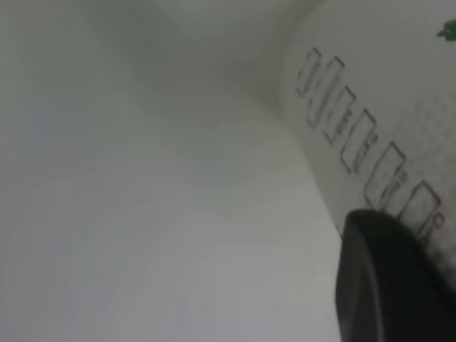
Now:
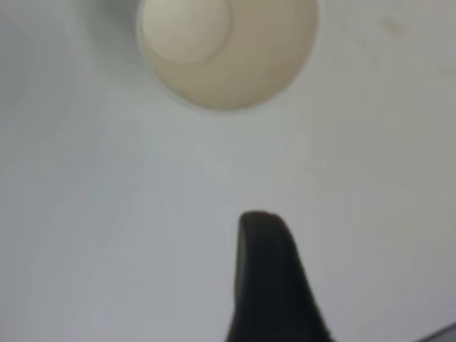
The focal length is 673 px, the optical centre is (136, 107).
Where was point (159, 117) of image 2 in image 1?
[280, 222]
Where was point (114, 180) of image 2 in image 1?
[197, 326]
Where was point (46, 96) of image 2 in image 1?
[81, 193]
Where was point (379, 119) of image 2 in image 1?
out of view
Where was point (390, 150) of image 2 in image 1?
out of view
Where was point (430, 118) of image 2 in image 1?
out of view
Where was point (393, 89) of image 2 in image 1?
out of view
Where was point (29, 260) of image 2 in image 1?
out of view
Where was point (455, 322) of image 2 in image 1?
out of view
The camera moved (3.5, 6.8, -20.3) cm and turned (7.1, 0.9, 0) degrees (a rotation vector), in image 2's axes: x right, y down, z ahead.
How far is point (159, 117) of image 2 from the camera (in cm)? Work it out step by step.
Match in image 1: (280, 222)
Lens distortion: small
With the camera's turn undone = (280, 222) rotated by (-7.1, -0.9, 0) degrees = (273, 310)
Disparity in y = 310 − 117 = 193 px
Pixels from centre = 310 − 107 = 203 px
Depth = (focal length × move down − pixels from centre × move ahead) ÷ disparity = (673 × 6.8 − 203 × (-20.3)) ÷ 193 = (4576.4 − (-4120.9)) ÷ 193 = 8697.3 ÷ 193 = 45.1 cm
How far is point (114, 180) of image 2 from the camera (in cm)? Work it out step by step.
Match in image 1: (197, 326)
Lens distortion: small
With the camera's turn undone = (197, 326) rotated by (-7.1, -0.9, 0) degrees = (189, 422)
Disparity in y = 422 − 180 = 242 px
Pixels from centre = 422 − 107 = 315 px
Depth = (focal length × move down − pixels from centre × move ahead) ÷ disparity = (673 × 6.8 − 315 × (-20.3)) ÷ 242 = (4576.4 − (-6394.5)) ÷ 242 = 10970.9 ÷ 242 = 45.3 cm
